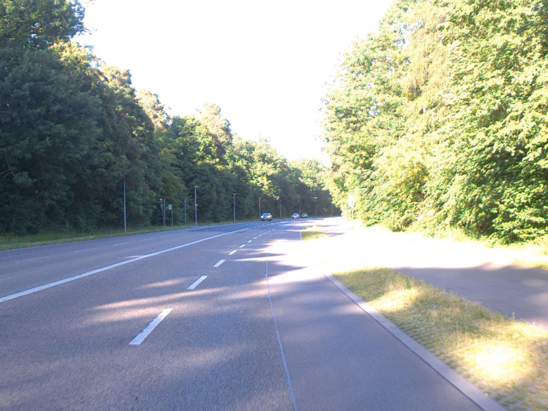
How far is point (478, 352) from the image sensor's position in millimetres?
7629

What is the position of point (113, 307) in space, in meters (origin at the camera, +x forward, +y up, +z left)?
(10.94, -1.58, 2.61)

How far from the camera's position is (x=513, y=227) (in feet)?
77.7

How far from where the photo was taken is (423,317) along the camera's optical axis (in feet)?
33.6

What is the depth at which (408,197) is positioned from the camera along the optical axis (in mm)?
43863

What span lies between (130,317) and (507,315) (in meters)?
5.60

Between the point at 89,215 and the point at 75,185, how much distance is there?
5.25 metres

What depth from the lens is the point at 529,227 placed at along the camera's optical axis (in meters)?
23.8

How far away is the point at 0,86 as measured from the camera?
113 ft

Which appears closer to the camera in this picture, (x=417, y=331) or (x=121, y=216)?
(x=417, y=331)

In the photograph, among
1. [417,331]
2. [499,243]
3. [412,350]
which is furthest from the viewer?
[499,243]

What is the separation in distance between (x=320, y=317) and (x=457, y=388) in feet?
13.8

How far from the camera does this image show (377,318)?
10.3 meters

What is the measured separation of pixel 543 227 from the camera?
23.7 metres

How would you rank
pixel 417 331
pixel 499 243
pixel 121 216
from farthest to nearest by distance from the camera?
pixel 121 216, pixel 499 243, pixel 417 331

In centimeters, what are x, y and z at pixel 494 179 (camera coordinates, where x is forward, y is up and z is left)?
(2676, 96, -862)

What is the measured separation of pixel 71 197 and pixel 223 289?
40.7m

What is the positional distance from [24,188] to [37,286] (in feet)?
97.7

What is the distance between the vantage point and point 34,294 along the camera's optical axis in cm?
1264

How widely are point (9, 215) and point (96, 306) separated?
3286 cm

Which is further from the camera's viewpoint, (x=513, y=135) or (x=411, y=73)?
(x=411, y=73)

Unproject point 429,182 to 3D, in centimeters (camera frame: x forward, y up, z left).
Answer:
(3803, 122, -864)
